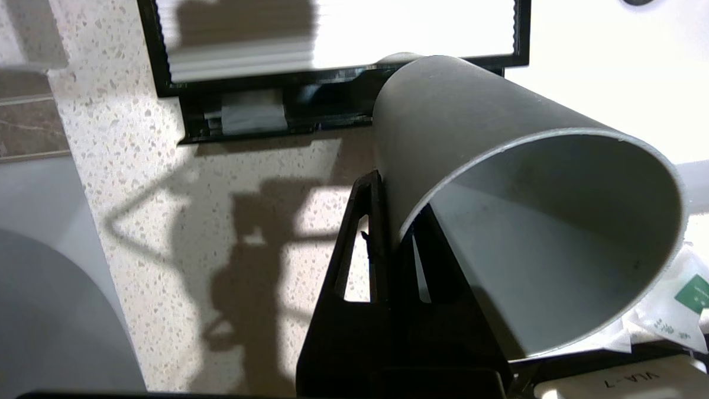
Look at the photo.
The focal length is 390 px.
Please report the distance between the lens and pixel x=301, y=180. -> around 31 cm
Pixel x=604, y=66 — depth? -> around 40 cm
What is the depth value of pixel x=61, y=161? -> around 51 cm
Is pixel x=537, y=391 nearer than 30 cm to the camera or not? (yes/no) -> no
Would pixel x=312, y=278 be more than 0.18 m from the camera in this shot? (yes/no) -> yes
